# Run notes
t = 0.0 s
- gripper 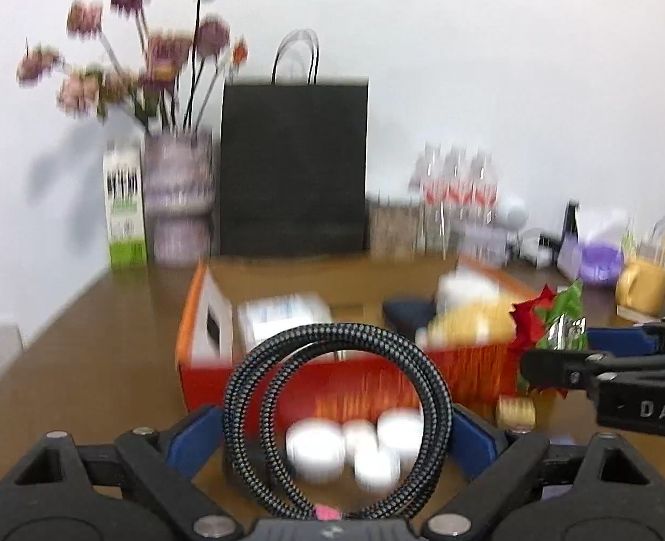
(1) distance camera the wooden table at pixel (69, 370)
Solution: 0.339 meters
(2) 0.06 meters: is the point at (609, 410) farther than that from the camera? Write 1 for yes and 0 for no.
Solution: 1
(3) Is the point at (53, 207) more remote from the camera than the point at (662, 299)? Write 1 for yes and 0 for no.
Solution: 1
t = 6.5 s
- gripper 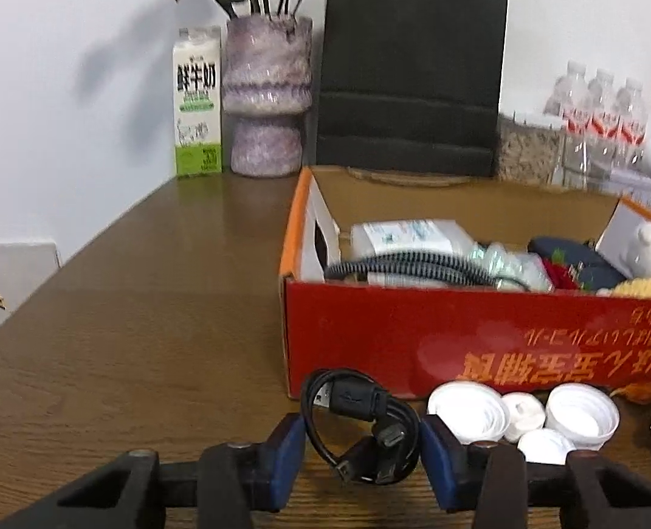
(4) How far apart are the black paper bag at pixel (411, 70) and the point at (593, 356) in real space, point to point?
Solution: 0.492 meters
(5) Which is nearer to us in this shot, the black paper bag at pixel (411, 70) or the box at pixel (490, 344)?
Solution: The box
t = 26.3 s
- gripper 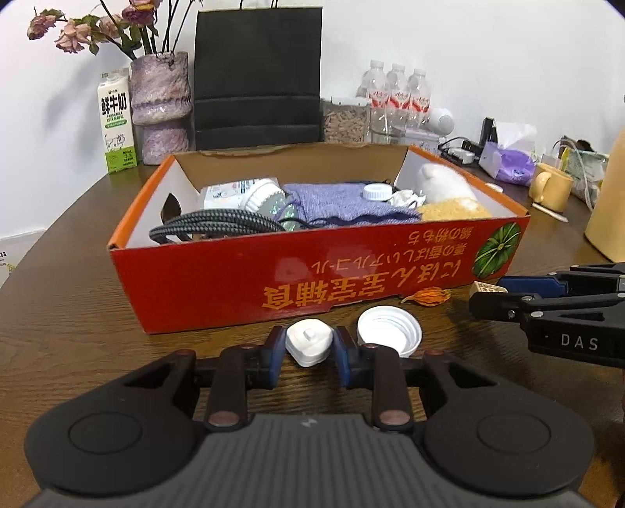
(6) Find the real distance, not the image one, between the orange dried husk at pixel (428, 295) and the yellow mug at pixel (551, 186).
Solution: 0.484 meters
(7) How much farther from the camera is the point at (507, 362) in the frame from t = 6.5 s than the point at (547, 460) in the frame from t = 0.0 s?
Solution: 0.133 meters
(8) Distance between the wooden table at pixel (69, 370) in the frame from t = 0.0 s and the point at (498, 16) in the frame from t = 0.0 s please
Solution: 1.013 meters
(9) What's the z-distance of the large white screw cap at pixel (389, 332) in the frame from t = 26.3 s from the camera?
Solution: 0.173 meters
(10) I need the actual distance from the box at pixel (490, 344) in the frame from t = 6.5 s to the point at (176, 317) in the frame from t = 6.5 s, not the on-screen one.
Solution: 0.210 meters
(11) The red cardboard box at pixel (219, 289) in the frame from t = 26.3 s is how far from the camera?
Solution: 0.165 meters
